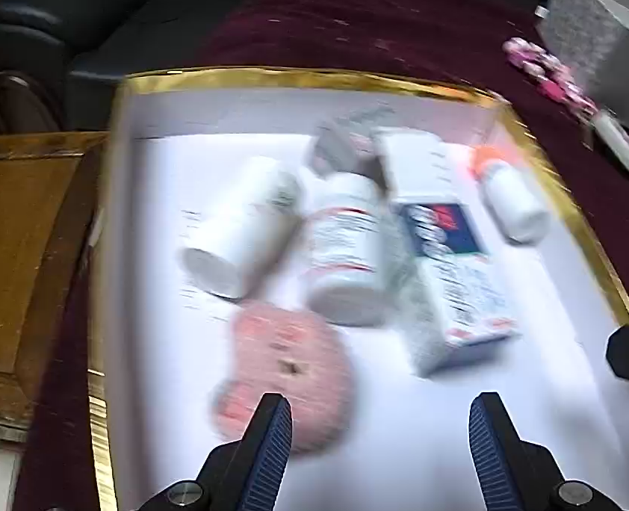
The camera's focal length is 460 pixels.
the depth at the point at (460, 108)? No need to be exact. About 27 centimeters.
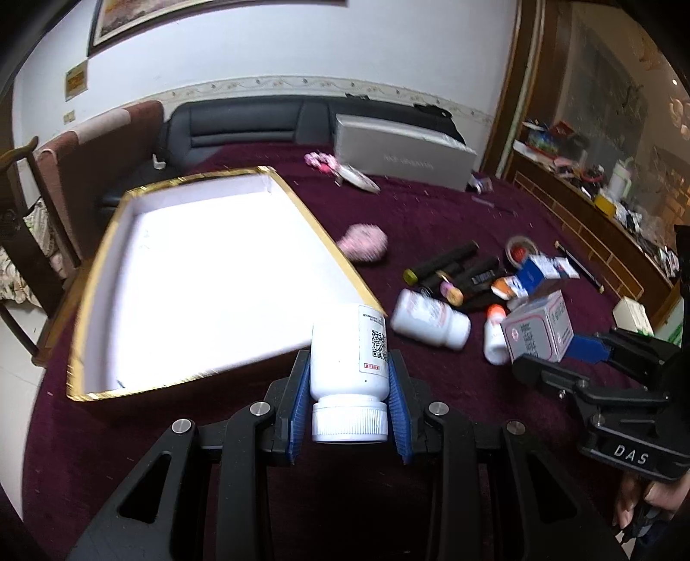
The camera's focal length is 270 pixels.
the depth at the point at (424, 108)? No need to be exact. About 132 centimeters.
